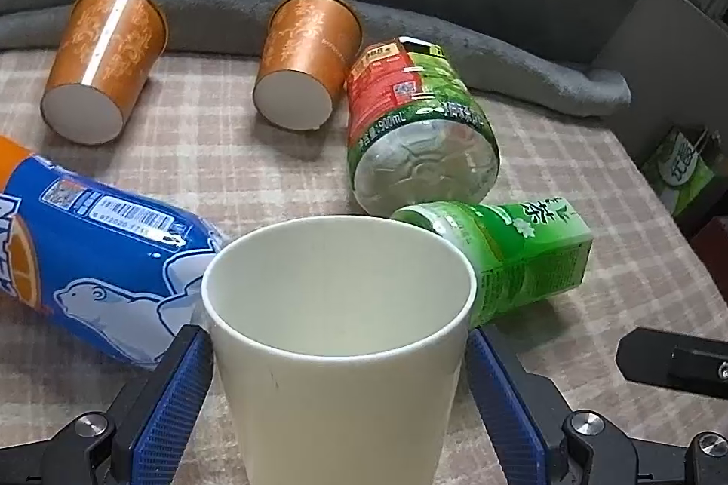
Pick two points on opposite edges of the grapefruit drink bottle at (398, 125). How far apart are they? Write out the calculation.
Physical size ≈ 7.1 cm
Opposite edges: (347, 134), (483, 111)
Size in the image = √((483 − 347)² + (134 − 111)²) = 138 px
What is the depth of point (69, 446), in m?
0.07
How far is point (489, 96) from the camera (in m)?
0.42
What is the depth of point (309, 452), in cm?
10.1
